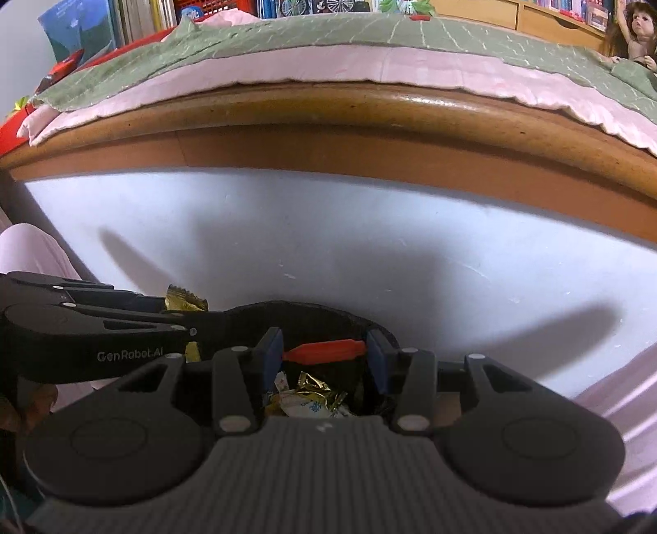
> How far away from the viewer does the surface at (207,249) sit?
I'd estimate 13.6in.
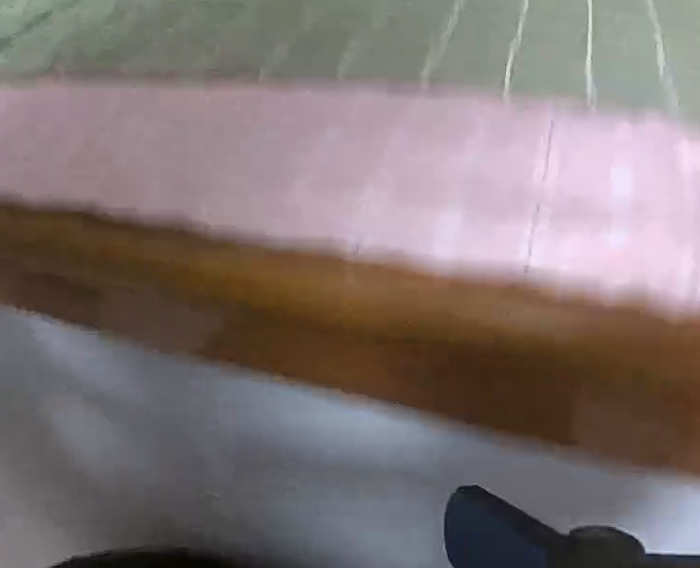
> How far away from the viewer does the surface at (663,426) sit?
I'd estimate 6.6in.
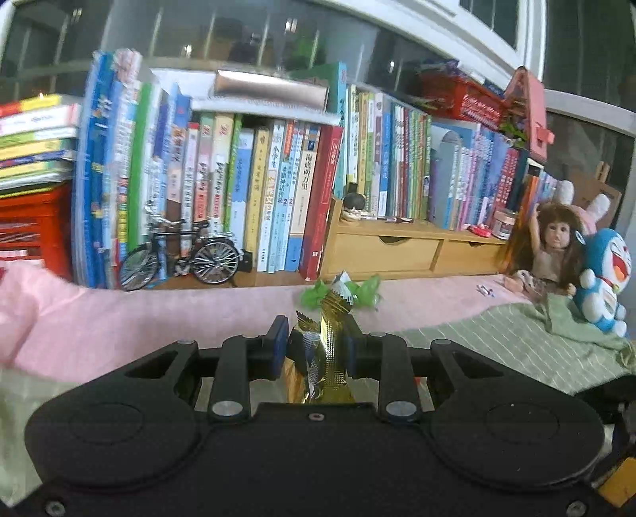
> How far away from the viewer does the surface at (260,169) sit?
I'd estimate 15.9in.
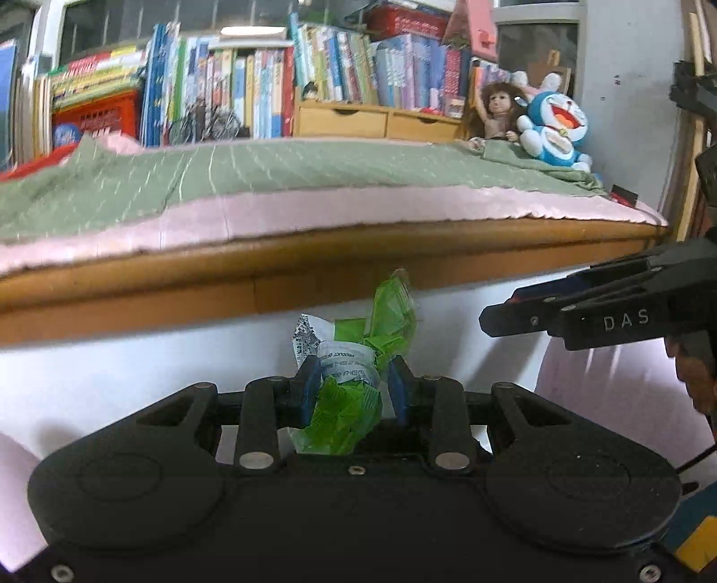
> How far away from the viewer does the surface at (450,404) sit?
I'd estimate 3.3in.
